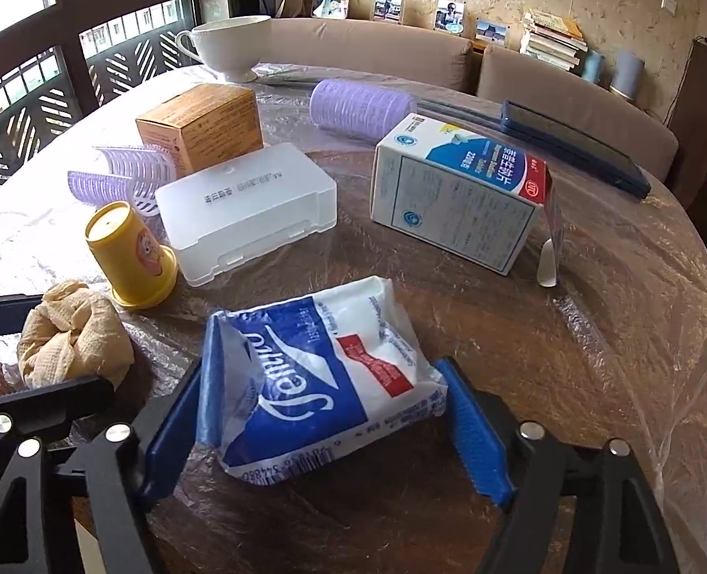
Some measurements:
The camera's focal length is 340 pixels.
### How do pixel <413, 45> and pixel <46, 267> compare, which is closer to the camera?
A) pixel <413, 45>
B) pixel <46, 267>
B

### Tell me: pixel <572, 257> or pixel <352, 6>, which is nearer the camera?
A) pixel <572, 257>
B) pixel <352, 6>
A

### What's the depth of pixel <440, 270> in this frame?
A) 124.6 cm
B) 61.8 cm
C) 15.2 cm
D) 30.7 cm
C

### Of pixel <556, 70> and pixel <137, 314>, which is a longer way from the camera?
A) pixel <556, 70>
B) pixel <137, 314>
A

